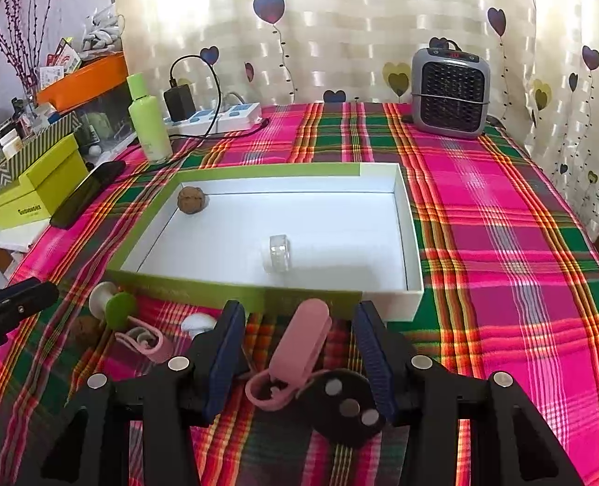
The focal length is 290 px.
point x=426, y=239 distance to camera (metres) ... 0.23
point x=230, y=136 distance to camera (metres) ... 0.42
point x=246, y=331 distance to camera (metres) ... 0.19
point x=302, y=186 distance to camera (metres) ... 0.29
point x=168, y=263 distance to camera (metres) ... 0.25
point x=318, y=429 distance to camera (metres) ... 0.13
